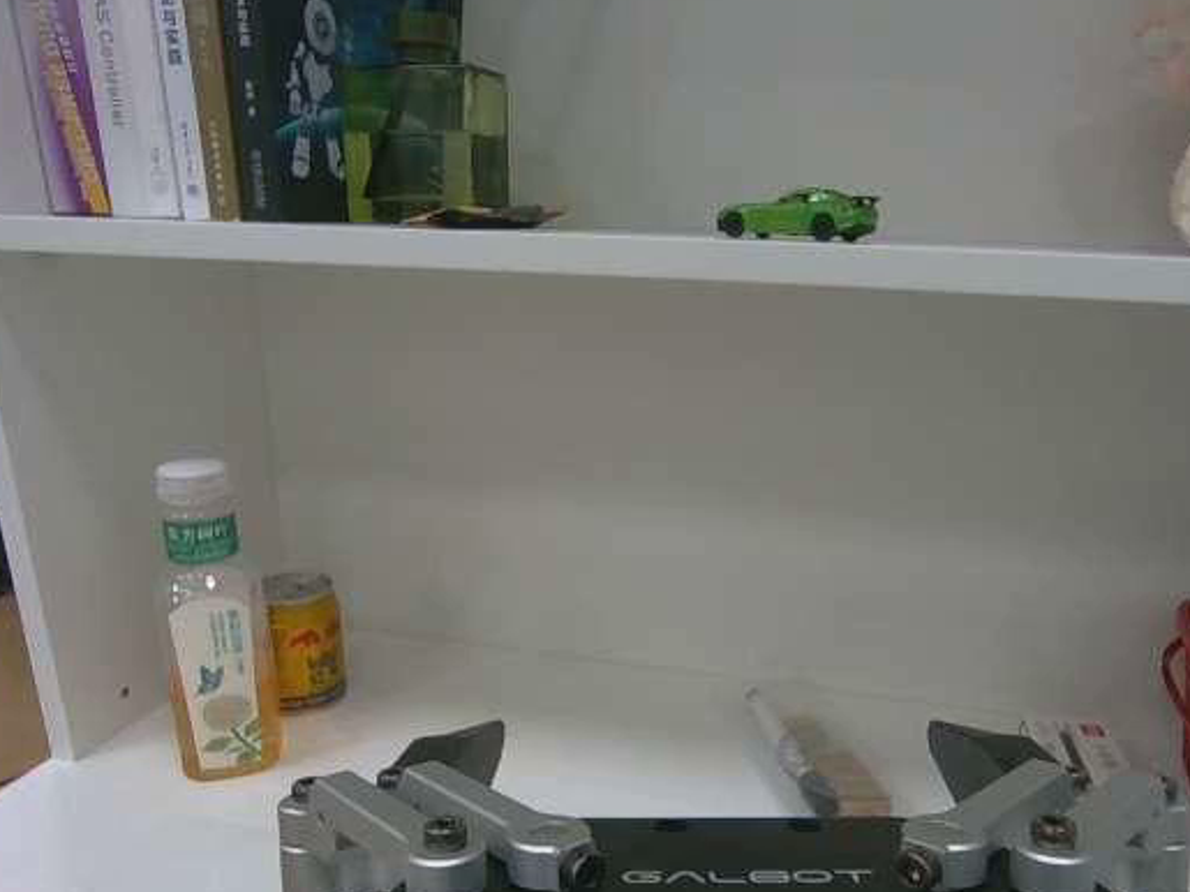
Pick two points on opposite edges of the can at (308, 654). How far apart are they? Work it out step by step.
Actual span: about 9.7 cm
Endpoints: (298, 574), (315, 705)
Apparent span = sqrt((315 - 298)^2 + (705 - 574)^2) = 132 px
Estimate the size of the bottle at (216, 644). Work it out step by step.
Actual span: about 20.8 cm
Endpoints: (188, 458), (236, 776)
Apparent span = sqrt((236 - 188)^2 + (776 - 458)^2) = 322 px
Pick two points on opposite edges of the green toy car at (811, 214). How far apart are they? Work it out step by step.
Actual span: about 8.2 cm
Endpoints: (717, 214), (879, 214)
Apparent span = 879 - 717 = 162 px
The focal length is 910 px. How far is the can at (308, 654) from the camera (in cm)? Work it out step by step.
Distance = focal length * actual span / apparent span = 910 * 9.7 / 132 = 66.9 cm
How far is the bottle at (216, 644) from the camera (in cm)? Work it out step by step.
Distance = focal length * actual span / apparent span = 910 * 20.8 / 322 = 58.8 cm
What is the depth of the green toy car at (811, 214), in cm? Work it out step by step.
Distance = focal length * actual span / apparent span = 910 * 8.2 / 162 = 46.1 cm
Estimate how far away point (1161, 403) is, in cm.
60.6
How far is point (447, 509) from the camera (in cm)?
75.3
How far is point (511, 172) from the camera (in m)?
0.655
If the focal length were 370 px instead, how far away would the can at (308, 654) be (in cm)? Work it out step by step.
Distance = focal length * actual span / apparent span = 370 * 9.7 / 132 = 27.2 cm
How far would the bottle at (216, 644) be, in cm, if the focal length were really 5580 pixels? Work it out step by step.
Distance = focal length * actual span / apparent span = 5580 * 20.8 / 322 = 360.4 cm
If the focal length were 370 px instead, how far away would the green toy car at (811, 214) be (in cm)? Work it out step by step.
Distance = focal length * actual span / apparent span = 370 * 8.2 / 162 = 18.7 cm
